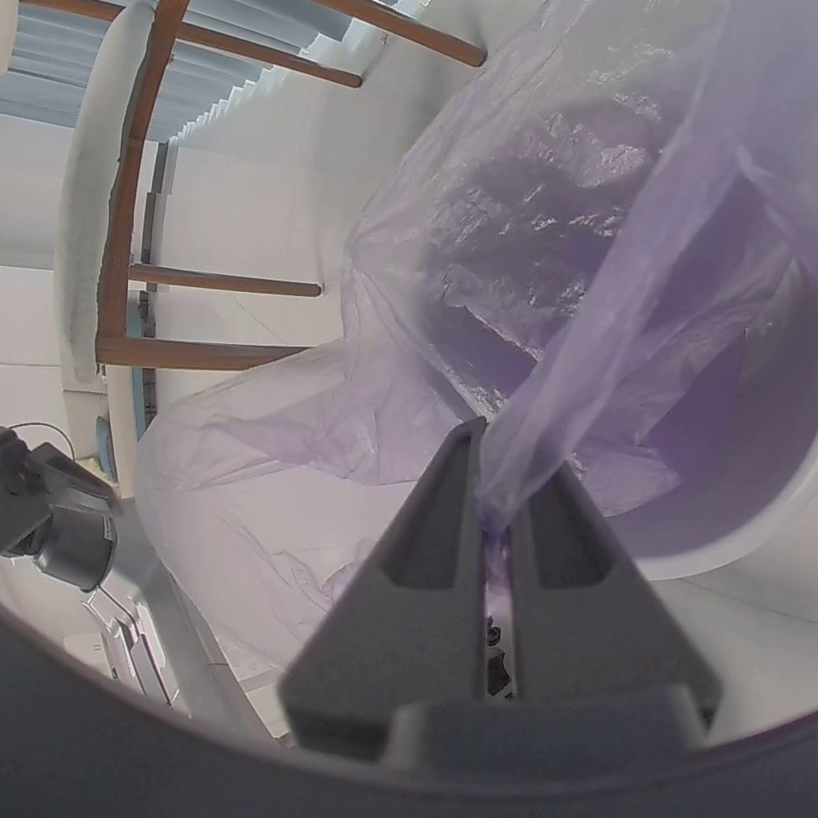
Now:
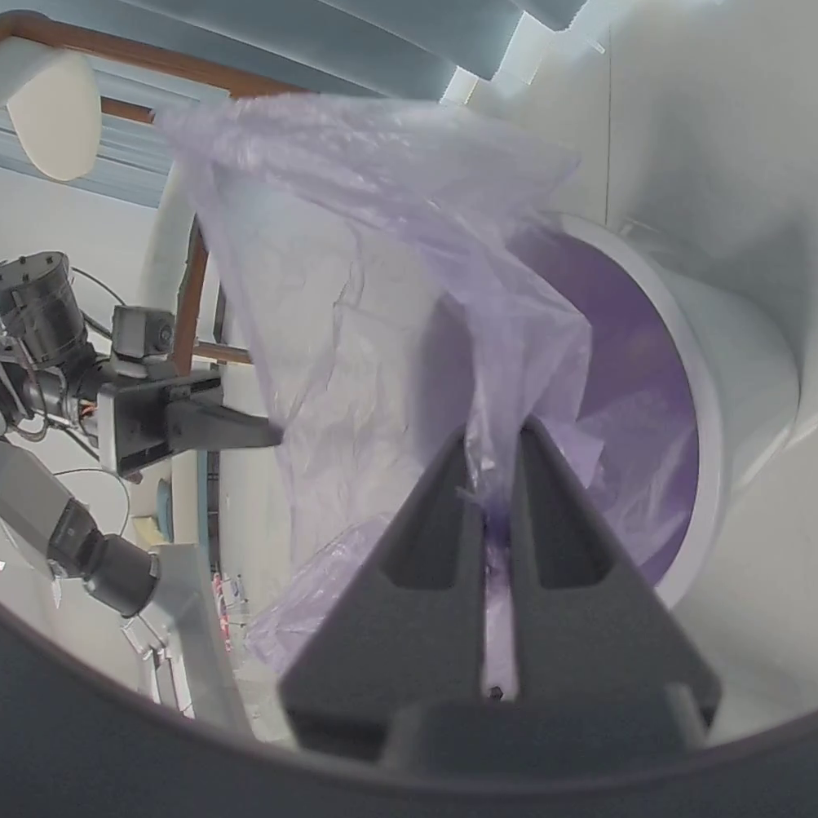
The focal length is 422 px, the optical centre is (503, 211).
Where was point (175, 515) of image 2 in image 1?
[117, 452]
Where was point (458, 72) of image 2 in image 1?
out of view
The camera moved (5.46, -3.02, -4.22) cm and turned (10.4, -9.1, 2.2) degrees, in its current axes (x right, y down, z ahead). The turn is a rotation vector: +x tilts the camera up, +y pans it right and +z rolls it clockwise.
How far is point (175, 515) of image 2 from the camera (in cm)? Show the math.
In image 1: (117, 452)
Lens distortion: too large to triangulate
Depth ≈ 263.5 cm
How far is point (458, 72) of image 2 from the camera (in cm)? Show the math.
In image 1: out of view, so can't triangulate
Depth ≈ 80.5 cm
